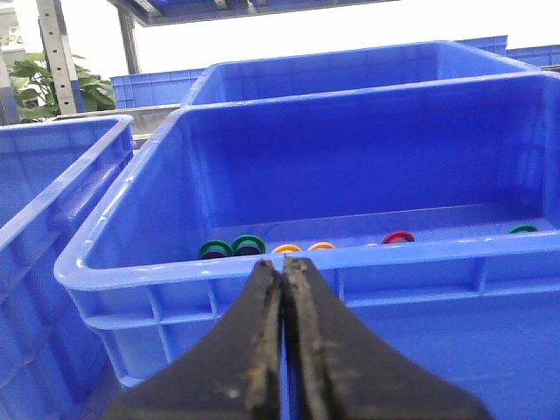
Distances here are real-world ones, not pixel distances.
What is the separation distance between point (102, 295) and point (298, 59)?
24.30 inches

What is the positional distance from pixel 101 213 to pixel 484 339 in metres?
0.234

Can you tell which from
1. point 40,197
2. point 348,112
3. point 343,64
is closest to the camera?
point 40,197

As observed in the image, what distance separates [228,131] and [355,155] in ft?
0.493

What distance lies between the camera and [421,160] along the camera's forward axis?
51.3 cm

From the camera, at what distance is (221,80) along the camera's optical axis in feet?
2.484

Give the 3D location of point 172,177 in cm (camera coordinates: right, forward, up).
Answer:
(-10.3, 41.2, 1.4)

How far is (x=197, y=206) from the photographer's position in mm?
491

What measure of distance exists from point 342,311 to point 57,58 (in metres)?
1.362

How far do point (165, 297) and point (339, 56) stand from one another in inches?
24.58

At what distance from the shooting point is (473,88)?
1.572ft

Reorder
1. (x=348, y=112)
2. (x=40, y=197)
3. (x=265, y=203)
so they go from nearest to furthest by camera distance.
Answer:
(x=40, y=197), (x=348, y=112), (x=265, y=203)

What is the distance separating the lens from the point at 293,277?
10.1 cm

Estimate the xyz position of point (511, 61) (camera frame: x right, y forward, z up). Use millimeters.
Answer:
(298, 563, 169)

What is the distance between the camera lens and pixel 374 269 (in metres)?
0.208

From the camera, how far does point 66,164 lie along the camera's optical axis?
0.502 m

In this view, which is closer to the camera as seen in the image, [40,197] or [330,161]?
[40,197]

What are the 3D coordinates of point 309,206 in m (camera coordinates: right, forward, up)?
(0.035, 0.534, -0.017)

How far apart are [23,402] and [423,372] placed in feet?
0.948

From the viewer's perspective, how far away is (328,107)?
0.482 m

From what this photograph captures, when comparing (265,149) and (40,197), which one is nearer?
(40,197)

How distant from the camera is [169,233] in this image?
378mm

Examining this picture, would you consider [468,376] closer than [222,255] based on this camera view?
Yes
